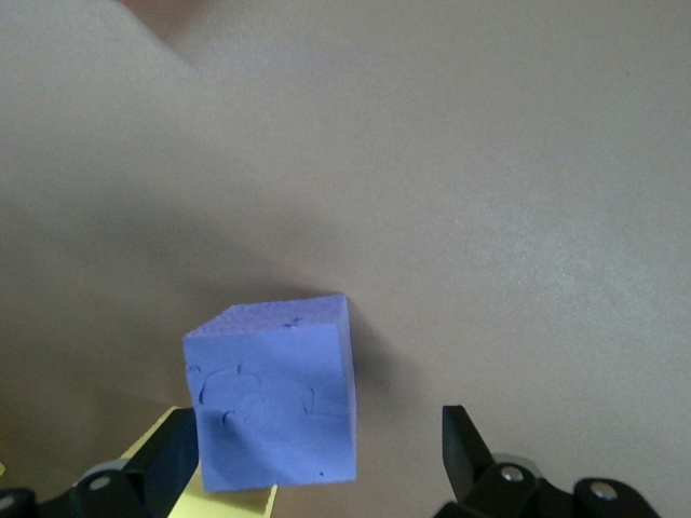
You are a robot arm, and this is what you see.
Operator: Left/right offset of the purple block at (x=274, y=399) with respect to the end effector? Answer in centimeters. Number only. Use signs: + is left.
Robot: 1.6
